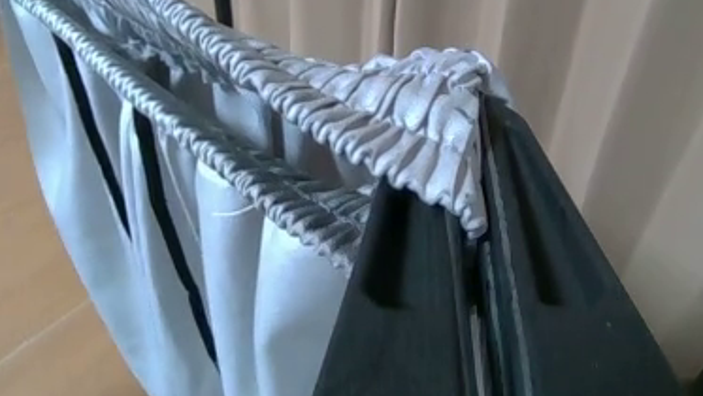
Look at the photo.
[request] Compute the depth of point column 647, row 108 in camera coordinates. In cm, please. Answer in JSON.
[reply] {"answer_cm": 77.0}
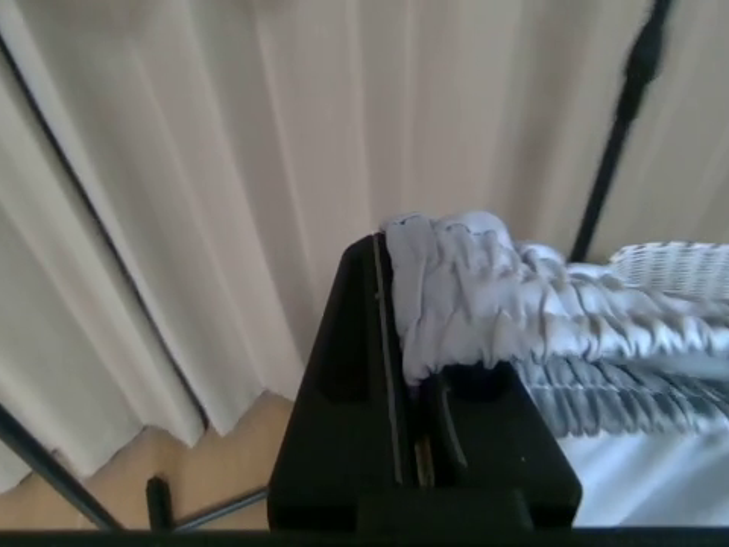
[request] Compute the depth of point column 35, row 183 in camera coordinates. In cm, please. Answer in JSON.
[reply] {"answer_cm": 63.7}
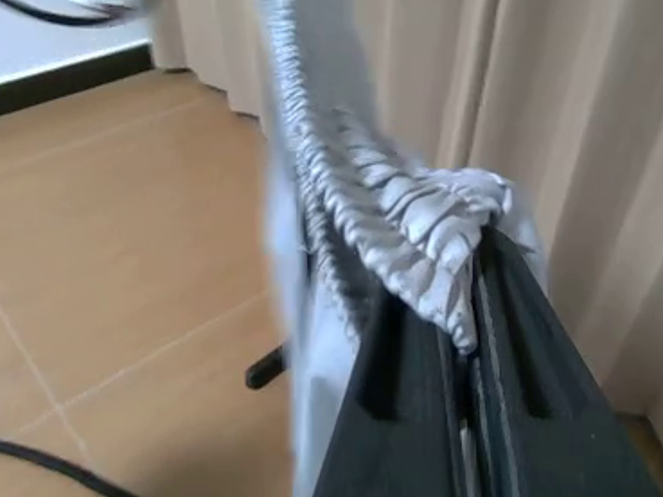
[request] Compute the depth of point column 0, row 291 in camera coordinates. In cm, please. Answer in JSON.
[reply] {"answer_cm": 132.8}
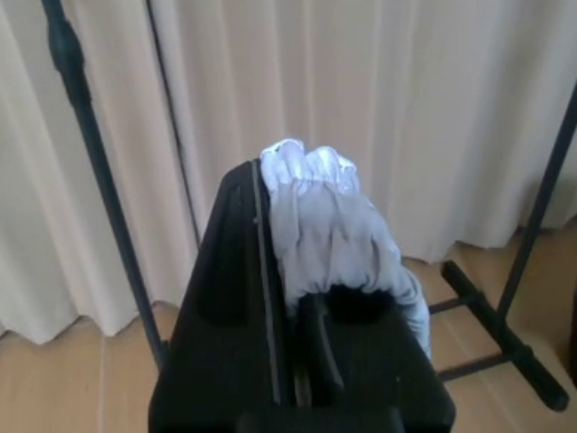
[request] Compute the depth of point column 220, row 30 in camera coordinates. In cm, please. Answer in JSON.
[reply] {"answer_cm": 84.0}
